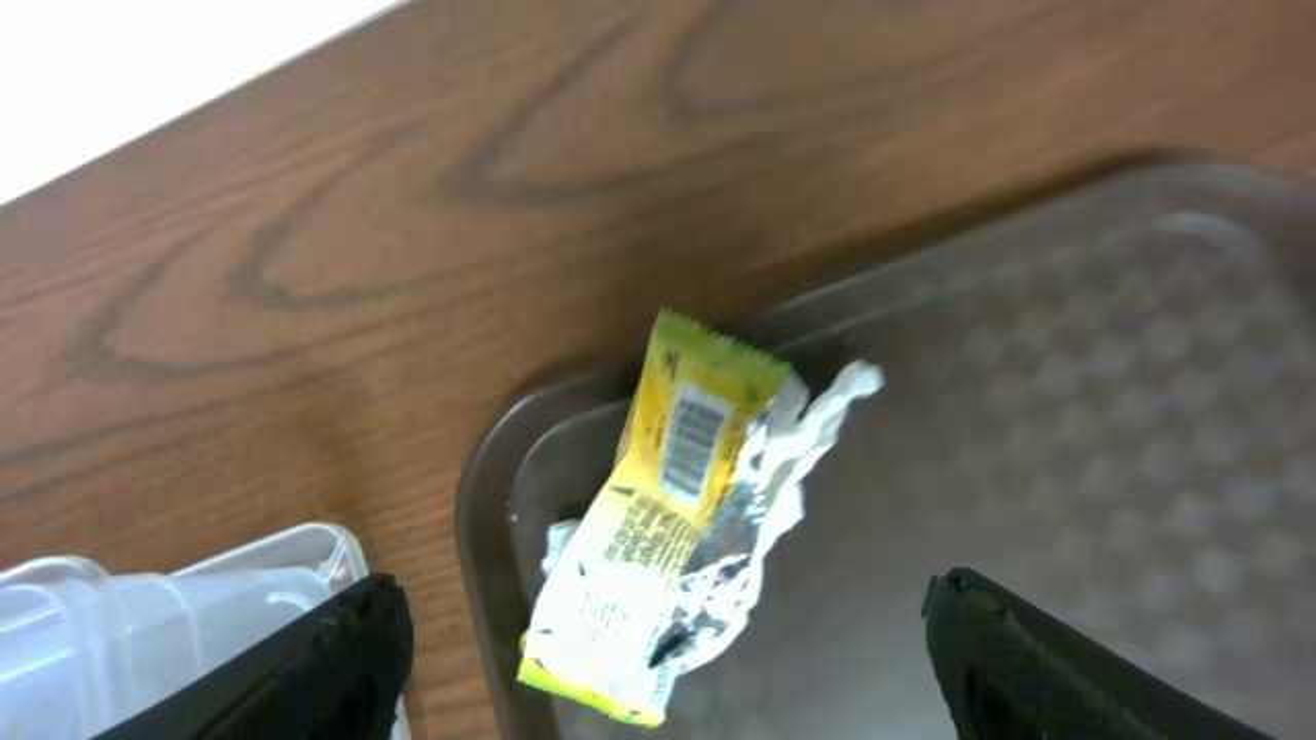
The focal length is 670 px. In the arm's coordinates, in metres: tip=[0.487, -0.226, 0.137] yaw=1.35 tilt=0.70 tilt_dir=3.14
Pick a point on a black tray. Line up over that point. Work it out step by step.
Black tray: pixel (1076, 453)
Where the gripper would land: (722, 564)
Offset right in the image ≈ 0.112 m
Offset up in the image ≈ 0.034 m
Image right, in the arm's axes = (cos(yaw), sin(yaw)) = (cos(1.35), sin(1.35)) = (0.219, 0.976)
Image up, in the arm's axes = (-sin(yaw), cos(yaw)) = (-0.976, 0.219)
Move = offset right * image right + offset up * image up = 0.112 * (0.219, 0.976) + 0.034 * (-0.976, 0.219) = (-0.009, 0.117) m
Target = tip + move = (0.487, -0.226) + (-0.009, 0.117) = (0.478, -0.109) m
Distance to move = sqrt((-0.009)^2 + 0.117^2) = 0.117 m
Lined up before moving (within 0.02 m)? 0.117 >= 0.02, so no
